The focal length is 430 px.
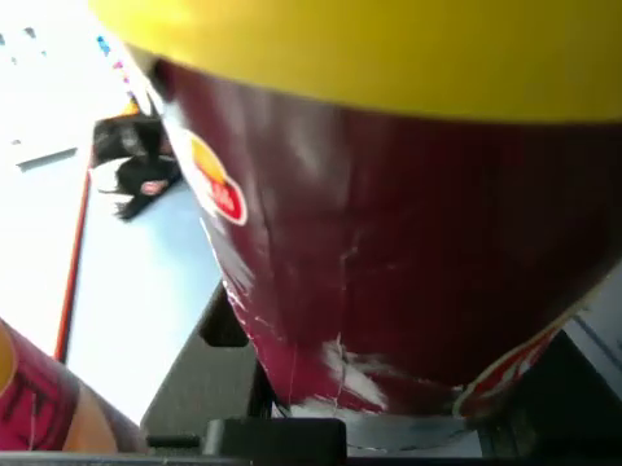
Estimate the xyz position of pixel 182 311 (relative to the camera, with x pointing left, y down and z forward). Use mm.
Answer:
(100, 62, 339)

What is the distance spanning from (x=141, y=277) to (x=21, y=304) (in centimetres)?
9.7

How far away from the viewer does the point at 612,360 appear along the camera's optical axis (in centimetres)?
20.2

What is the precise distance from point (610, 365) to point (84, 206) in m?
0.47

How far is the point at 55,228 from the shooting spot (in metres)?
0.43

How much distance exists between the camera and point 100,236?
422mm

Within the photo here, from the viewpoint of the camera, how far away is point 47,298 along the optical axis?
1.184 feet

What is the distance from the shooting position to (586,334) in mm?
214

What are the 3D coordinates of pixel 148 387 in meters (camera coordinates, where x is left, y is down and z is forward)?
(0.111, 0.106, 0.297)

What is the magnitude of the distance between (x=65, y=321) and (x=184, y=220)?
0.425ft

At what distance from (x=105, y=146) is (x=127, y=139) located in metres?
0.02

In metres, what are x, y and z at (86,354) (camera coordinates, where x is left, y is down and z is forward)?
(0.167, 0.090, 0.325)

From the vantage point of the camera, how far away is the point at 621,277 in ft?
0.60

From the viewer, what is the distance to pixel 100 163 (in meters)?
0.39

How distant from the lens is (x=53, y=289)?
0.37 meters

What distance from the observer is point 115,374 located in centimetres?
30.9
